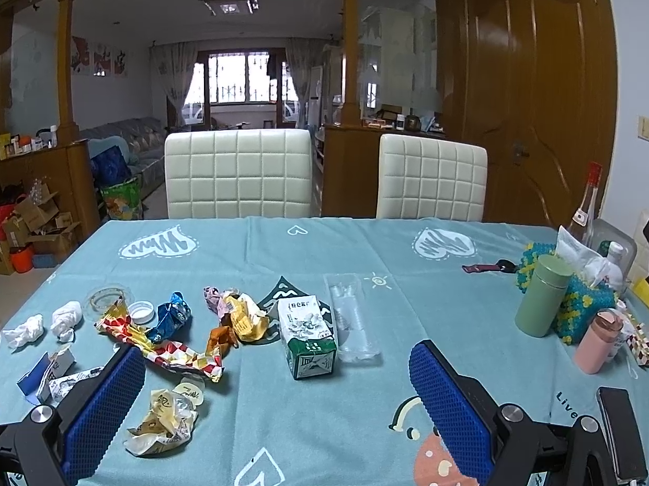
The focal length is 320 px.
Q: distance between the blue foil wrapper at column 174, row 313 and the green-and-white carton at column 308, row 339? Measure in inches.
About 6.5 inches.
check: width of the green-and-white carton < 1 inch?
No.
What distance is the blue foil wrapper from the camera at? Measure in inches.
About 14.8 inches.
